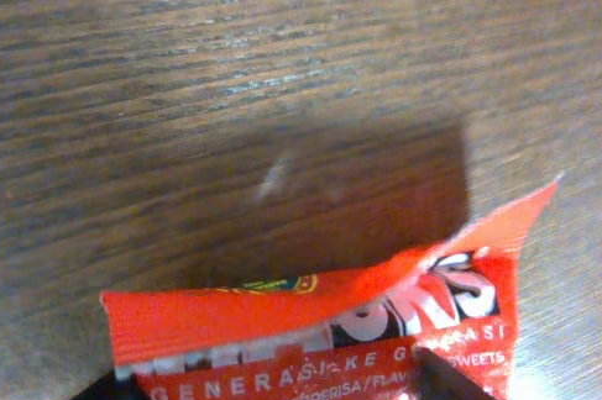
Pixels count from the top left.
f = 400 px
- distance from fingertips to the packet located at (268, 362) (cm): 2
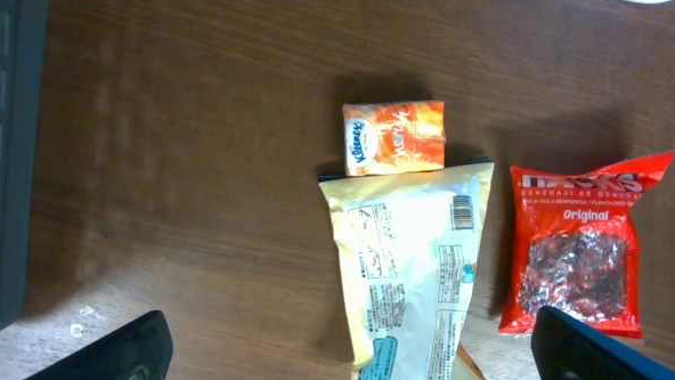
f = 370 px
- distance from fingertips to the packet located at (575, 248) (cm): 25
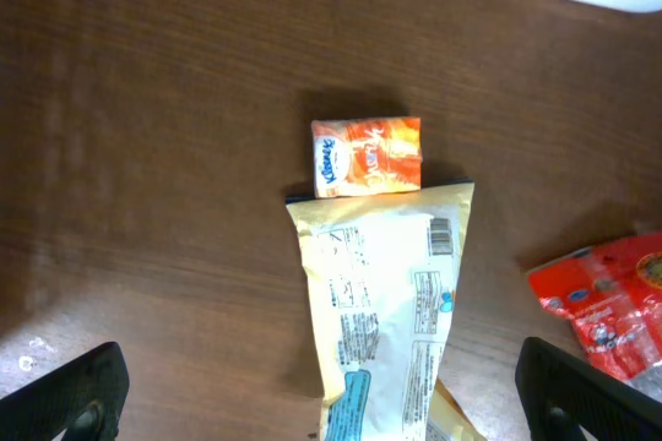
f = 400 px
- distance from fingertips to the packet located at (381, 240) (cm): 18
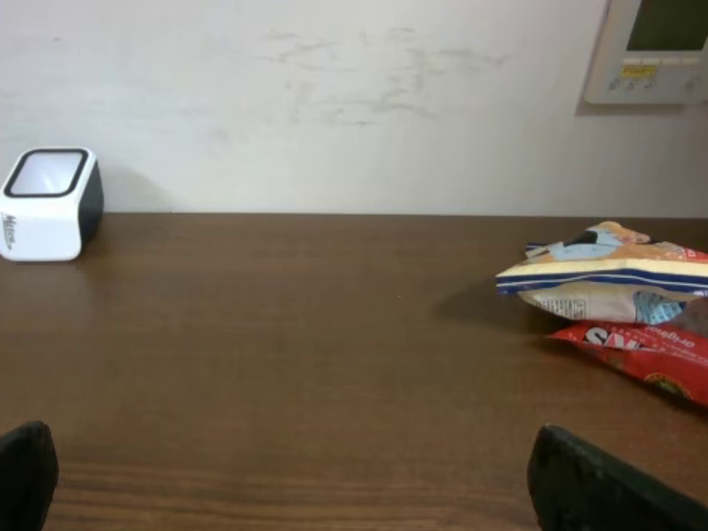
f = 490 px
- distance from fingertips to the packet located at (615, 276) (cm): 29
